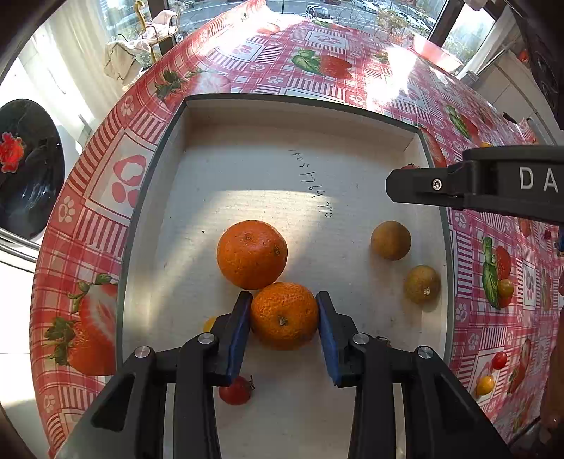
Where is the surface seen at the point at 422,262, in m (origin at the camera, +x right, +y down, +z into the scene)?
(0.109, 0.016, 0.145)

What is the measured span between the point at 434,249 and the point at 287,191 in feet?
0.390

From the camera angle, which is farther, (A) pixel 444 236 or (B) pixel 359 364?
(A) pixel 444 236

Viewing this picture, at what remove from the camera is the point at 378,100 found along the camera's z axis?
20.8 cm

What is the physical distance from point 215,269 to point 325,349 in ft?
0.276

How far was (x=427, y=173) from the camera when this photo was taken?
84 mm

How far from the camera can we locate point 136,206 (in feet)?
0.368

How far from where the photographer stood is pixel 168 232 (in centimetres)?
13.9

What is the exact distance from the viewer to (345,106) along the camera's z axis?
5.71 inches

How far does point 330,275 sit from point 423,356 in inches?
3.32

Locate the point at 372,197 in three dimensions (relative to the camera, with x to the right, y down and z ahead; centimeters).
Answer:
(6.9, -3.4, 15.8)

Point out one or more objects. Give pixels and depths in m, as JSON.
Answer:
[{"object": "half-filled shallow white cardboard tray", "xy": [246, 117], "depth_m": 0.160}, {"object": "dimpled orange mandarin", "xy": [283, 316], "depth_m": 0.099}]

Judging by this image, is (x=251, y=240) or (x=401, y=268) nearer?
(x=251, y=240)

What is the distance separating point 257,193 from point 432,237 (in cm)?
13.6

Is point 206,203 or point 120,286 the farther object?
point 206,203

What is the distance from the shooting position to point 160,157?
126 mm

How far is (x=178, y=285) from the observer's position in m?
0.130

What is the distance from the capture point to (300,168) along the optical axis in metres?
0.160
